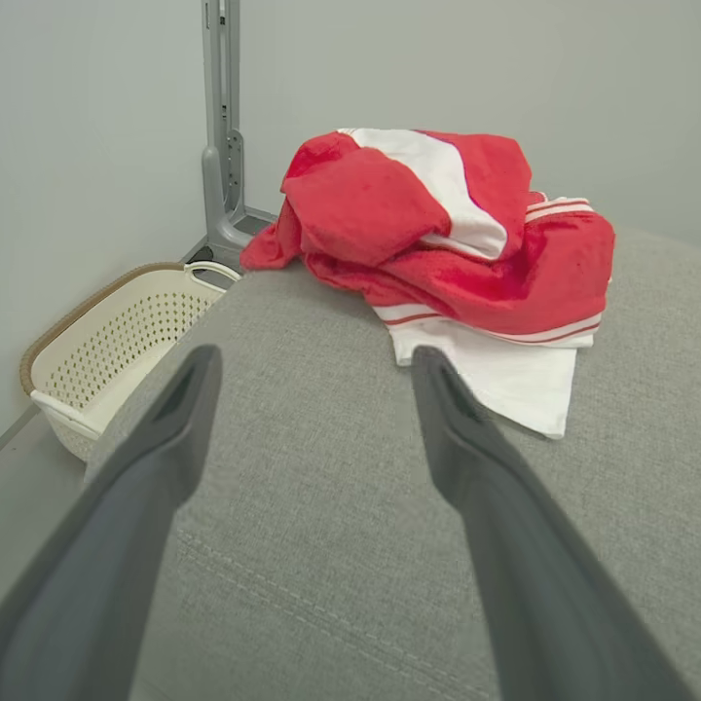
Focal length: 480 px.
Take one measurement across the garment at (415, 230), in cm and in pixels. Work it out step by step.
True size ≈ 25.7 cm
Edge pixels: (290, 166), (600, 325)
Apparent size = √((600 - 290)² + (325 - 166)²) = 348 px
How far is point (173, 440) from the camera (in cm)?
7.9
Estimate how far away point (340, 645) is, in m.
0.220
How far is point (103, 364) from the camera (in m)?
0.679
